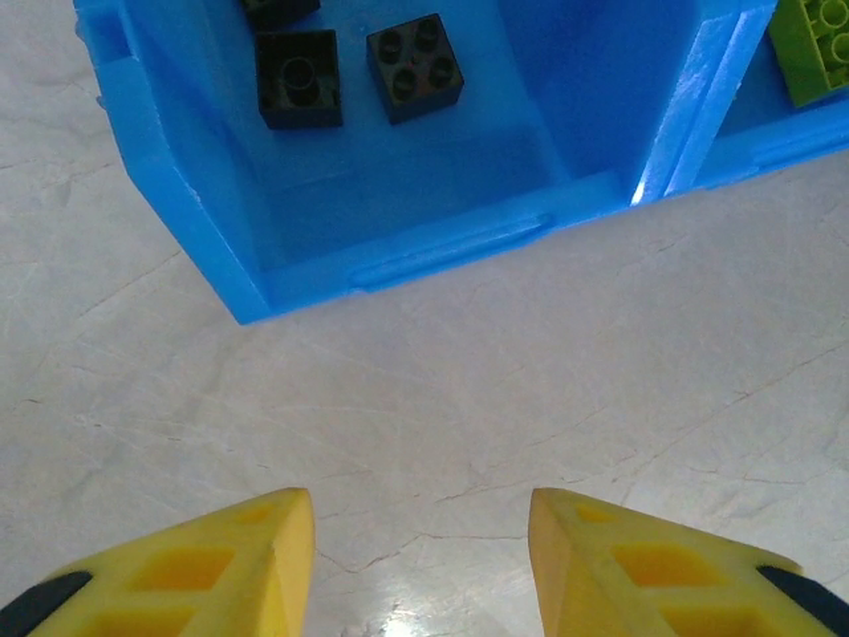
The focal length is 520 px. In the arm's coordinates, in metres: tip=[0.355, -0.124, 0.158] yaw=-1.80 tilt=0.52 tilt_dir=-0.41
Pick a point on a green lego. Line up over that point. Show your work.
Green lego: pixel (809, 29)
Where the gripper would land: (387, 419)
Gap right in the picture ≈ 0.183 m
Gap up in the picture ≈ 0.167 m
Picture right, in the arm's axes = (cos(yaw), sin(yaw)) = (cos(-1.80), sin(-1.80)) = (-0.227, -0.974)
Picture up, in the arm's axes = (-sin(yaw), cos(yaw)) = (0.974, -0.227)
Move = gap right × picture right + gap up × picture up = 0.183 × (-0.227, -0.974) + 0.167 × (0.974, -0.227) = (0.121, -0.216) m
Goal = tip + move = (0.355, -0.124) + (0.121, -0.216) = (0.476, -0.340) m
Length of the move = √(0.121² + (-0.216)²) = 0.248 m
Lined up already (within 0.02 m)? 0.248 ≥ 0.02, so no
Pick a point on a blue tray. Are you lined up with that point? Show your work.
Blue tray: pixel (588, 116)
Where the gripper would land: (387, 419)
Gap right in the picture ≈ 0.072 m
Gap up in the picture ≈ 0.115 m
Picture right, in the arm's axes = (cos(yaw), sin(yaw)) = (cos(-1.80), sin(-1.80)) = (-0.227, -0.974)
Picture up, in the arm's axes = (-sin(yaw), cos(yaw)) = (0.974, -0.227)
Move = gap right × picture right + gap up × picture up = 0.072 × (-0.227, -0.974) + 0.115 × (0.974, -0.227) = (0.096, -0.096) m
Goal = tip + move = (0.355, -0.124) + (0.096, -0.096) = (0.451, -0.220) m
Length of the move = √(0.096² + (-0.096)²) = 0.136 m
Lined up (within 0.02 m)? 0.136 ≥ 0.02, so no
